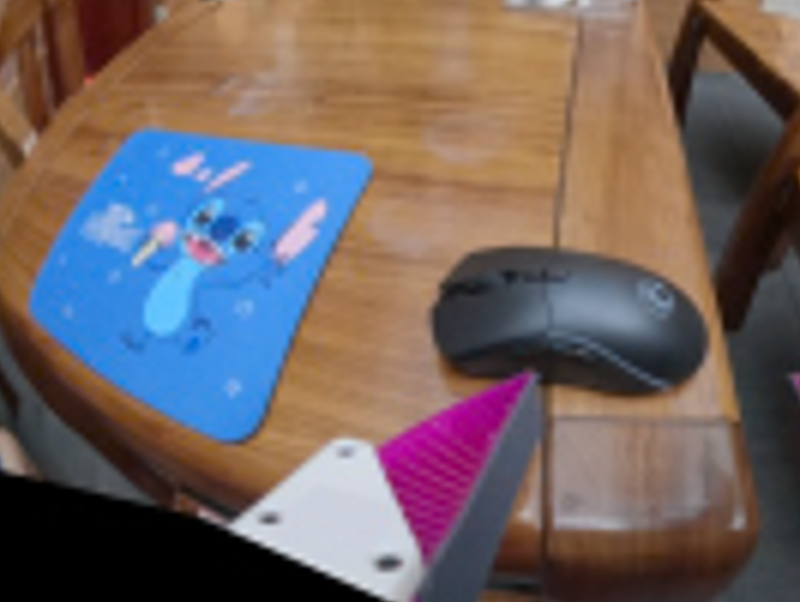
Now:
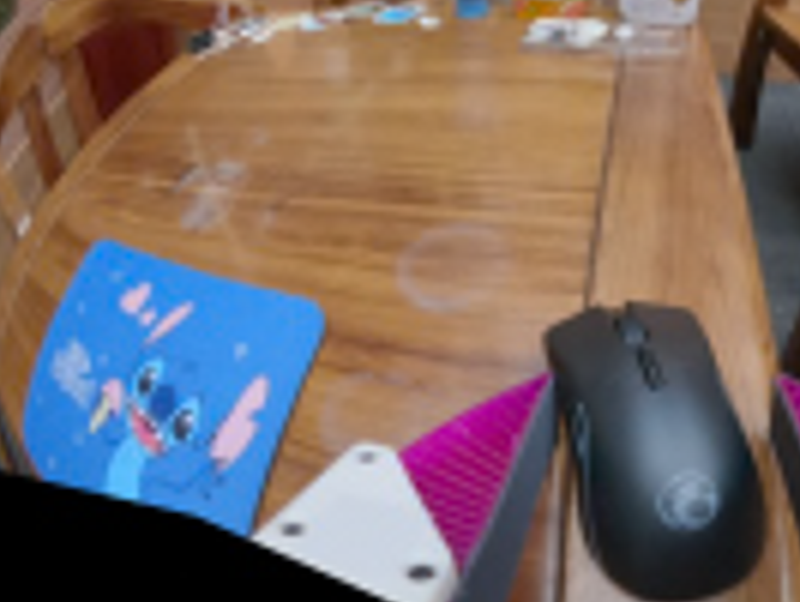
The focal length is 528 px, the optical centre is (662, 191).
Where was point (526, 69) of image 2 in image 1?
[504, 21]
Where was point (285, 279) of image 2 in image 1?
[333, 145]
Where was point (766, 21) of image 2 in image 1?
[701, 11]
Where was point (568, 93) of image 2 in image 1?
[541, 40]
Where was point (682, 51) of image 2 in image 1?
[631, 17]
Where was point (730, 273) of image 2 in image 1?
[662, 152]
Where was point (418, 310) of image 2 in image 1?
[442, 161]
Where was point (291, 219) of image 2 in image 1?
[331, 110]
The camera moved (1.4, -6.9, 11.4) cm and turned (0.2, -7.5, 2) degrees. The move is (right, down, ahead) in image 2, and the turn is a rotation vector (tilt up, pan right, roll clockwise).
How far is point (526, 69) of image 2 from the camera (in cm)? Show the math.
Match in image 1: (504, 21)
Lens distortion: too large to triangulate
Depth ≈ 42.9 cm
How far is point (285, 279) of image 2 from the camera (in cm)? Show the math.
Match in image 1: (333, 145)
Lens distortion: too large to triangulate
Depth ≈ 22.1 cm
